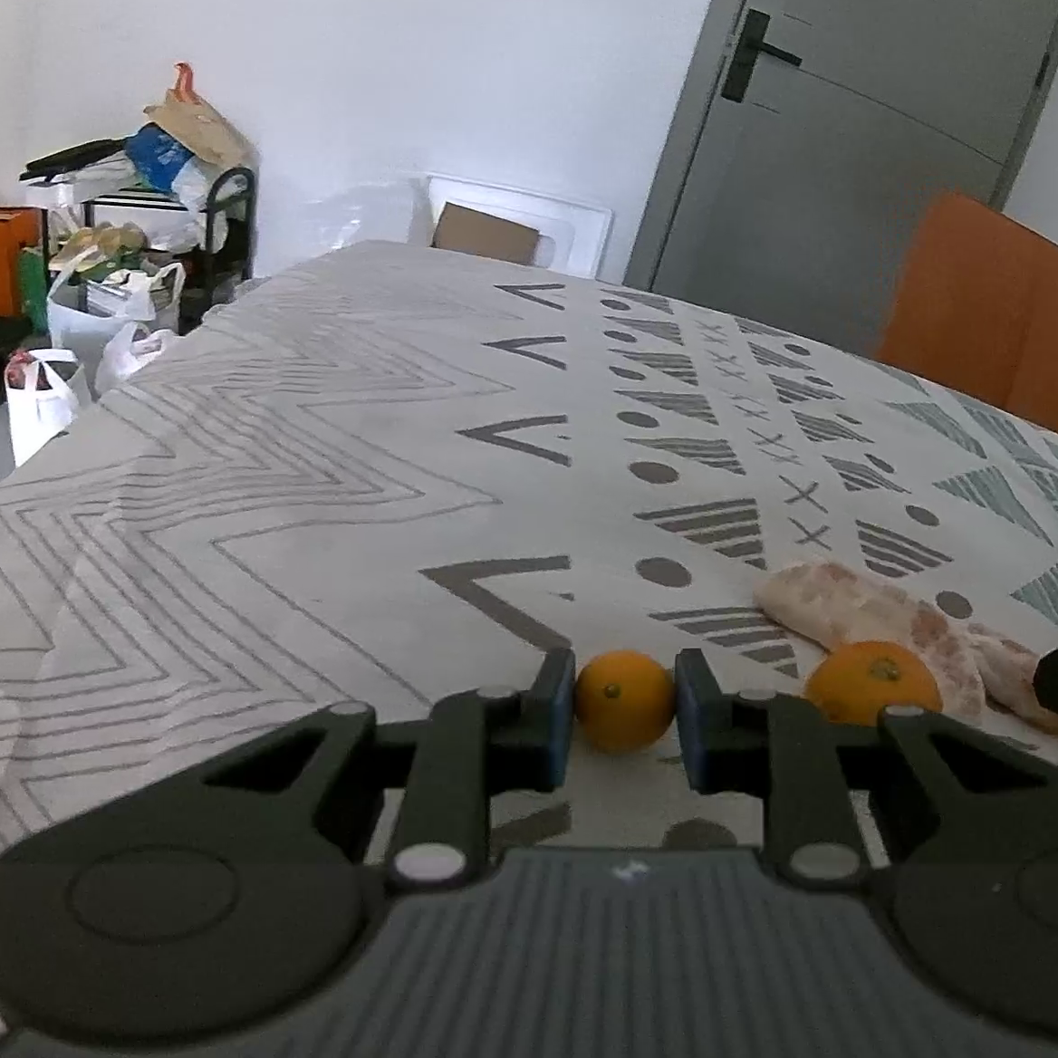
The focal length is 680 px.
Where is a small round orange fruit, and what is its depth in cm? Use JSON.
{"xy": [623, 691], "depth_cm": 13.1}
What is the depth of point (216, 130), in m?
1.241
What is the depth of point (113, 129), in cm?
125.0
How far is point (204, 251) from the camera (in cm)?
132.2
